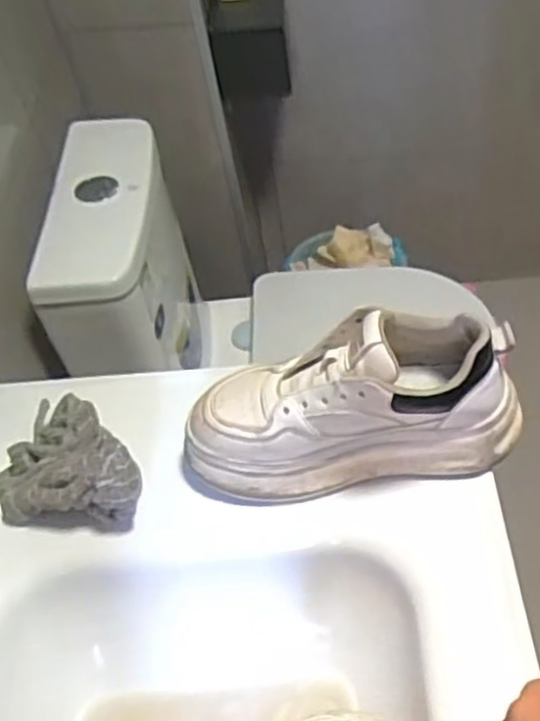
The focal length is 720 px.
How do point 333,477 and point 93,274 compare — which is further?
point 93,274

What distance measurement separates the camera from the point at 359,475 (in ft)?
1.816

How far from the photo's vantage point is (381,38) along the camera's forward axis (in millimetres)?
1396

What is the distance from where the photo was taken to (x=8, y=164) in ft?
3.562

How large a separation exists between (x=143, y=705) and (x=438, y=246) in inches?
61.17

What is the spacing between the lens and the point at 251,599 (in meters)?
0.558

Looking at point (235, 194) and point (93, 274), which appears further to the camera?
point (235, 194)

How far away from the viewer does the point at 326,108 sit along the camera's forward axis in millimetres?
1457

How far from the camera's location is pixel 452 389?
19.13 inches

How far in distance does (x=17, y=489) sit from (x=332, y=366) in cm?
24.9

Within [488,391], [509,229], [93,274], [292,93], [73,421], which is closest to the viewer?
[488,391]

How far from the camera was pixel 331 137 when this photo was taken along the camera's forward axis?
1524 mm

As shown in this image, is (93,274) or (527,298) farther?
(527,298)

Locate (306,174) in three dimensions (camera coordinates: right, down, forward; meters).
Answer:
(0.088, -0.376, 1.567)

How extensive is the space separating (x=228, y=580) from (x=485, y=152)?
1453 millimetres

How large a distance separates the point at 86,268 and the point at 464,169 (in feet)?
3.774

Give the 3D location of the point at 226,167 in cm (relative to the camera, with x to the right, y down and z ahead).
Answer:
(-6.8, -35.5, 145.8)

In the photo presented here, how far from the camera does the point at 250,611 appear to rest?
0.559 m

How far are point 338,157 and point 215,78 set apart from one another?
367 mm

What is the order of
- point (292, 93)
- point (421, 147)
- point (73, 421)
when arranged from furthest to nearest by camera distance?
point (421, 147) > point (292, 93) > point (73, 421)

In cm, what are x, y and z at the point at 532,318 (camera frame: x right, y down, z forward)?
(63.8, -9.9, 168.1)

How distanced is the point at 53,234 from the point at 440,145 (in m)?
1.037

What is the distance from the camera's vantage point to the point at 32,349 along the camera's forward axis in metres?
0.975
